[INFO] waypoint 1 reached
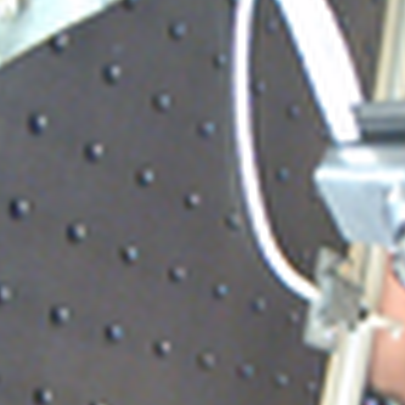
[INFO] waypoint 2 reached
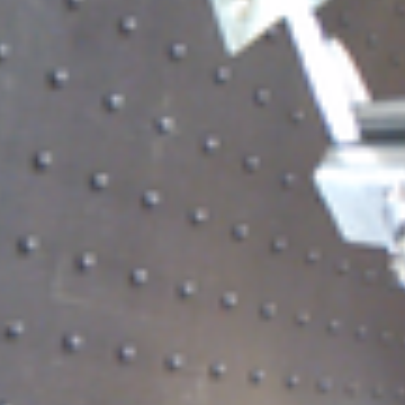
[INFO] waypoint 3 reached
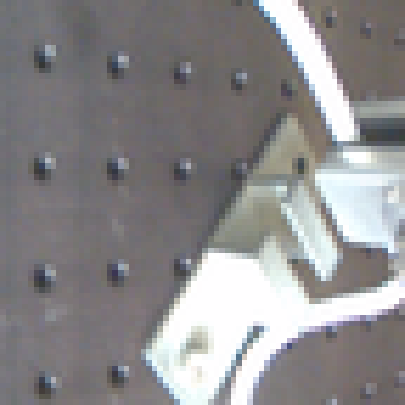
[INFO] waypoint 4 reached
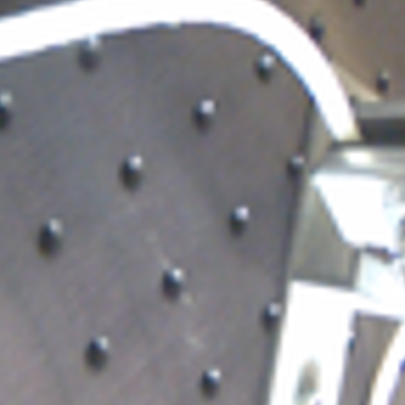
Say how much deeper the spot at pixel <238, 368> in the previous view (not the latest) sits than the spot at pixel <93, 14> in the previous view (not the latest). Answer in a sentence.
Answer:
Measured from the camera, the spot at pixel <238, 368> in the previous view (not the latest) sits behind the spot at pixel <93, 14> in the previous view (not the latest) by 3.5 cm.
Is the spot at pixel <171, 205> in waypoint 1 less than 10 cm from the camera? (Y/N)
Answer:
N.
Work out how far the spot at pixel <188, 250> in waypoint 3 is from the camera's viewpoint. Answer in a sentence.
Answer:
The distance between the lens and the spot at pixel <188, 250> in waypoint 3 is 20.1 cm.
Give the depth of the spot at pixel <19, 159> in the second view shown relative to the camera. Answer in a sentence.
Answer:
The distance between the lens and the spot at pixel <19, 159> in the second view shown is 21.6 cm.
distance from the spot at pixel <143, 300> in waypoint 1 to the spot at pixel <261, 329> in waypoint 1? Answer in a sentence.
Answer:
As the crow flies, the spot at pixel <143, 300> in waypoint 1 to the spot at pixel <261, 329> in waypoint 1 is 6.8 cm.
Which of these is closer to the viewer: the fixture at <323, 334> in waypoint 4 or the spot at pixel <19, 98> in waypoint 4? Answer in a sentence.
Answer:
Out of the fixture at <323, 334> in waypoint 4 and the spot at pixel <19, 98> in waypoint 4, closest to the camera is the spot at pixel <19, 98> in waypoint 4.
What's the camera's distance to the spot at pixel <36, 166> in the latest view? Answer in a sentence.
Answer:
From where the picture was taken, the spot at pixel <36, 166> in the latest view is about 13.3 cm away.
